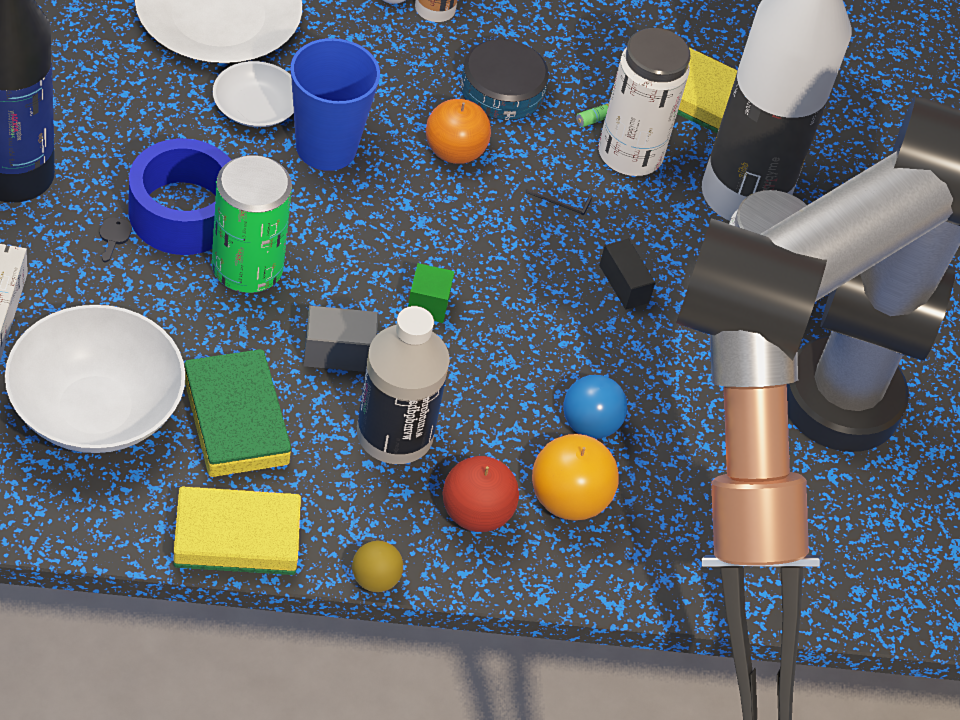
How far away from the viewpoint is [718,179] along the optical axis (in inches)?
85.10

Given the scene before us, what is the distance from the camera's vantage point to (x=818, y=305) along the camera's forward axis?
2135 mm

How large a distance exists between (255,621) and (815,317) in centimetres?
98.8

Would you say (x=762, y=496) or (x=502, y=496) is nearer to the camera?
(x=762, y=496)

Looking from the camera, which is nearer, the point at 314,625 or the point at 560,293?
the point at 560,293

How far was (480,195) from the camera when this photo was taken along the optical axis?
2161 mm

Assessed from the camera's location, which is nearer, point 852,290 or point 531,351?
point 852,290

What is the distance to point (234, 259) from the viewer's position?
201.2cm

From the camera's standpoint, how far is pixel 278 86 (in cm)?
220.1

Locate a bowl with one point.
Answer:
[95, 378]

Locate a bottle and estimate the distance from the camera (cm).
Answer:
(403, 389), 187.3 cm

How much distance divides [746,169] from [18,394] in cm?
71.2

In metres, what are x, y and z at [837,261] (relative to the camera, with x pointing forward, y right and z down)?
(1.692, 0.270, -0.074)

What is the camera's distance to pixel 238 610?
282.4 centimetres

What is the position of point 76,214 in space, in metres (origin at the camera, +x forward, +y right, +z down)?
(2.080, -0.374, -0.135)

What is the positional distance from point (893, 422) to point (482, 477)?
39.5cm

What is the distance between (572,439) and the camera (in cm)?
192.2

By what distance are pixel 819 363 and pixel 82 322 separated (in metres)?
0.659

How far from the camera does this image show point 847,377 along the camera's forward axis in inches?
78.25
